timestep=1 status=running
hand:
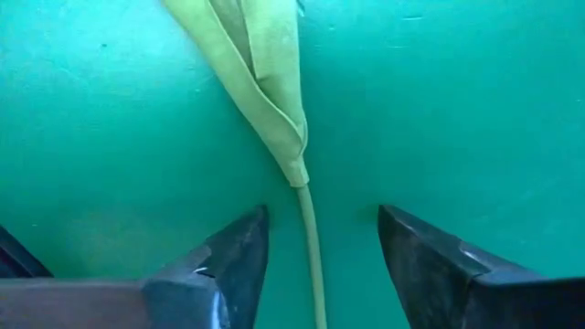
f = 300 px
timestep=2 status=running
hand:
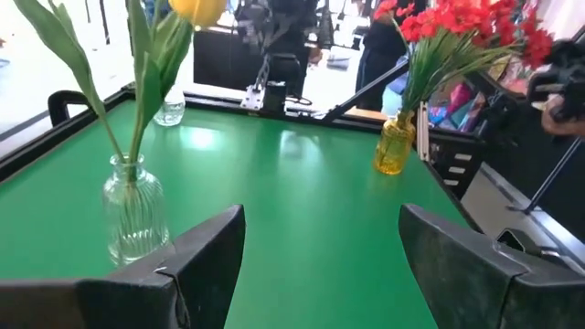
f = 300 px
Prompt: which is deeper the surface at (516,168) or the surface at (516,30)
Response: The surface at (516,168)

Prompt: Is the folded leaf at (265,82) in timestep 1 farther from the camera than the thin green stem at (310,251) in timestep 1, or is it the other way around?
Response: The thin green stem

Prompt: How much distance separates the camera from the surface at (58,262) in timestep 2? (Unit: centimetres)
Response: 32.4 centimetres

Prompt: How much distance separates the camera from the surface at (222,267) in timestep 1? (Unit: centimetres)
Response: 6.1 centimetres

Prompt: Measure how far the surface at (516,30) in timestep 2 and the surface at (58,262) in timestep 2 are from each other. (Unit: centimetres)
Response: 69.1 centimetres

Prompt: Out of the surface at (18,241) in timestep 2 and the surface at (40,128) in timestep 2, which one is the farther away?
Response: The surface at (40,128) in timestep 2

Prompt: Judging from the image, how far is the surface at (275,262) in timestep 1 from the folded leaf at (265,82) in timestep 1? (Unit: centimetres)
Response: 6.7 centimetres

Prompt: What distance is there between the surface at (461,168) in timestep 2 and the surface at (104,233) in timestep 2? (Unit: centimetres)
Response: 84.4 centimetres

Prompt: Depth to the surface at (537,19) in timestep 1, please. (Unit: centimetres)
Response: 8.8 centimetres

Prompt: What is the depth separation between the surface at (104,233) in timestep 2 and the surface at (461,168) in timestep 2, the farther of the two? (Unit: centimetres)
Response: 45.5 centimetres

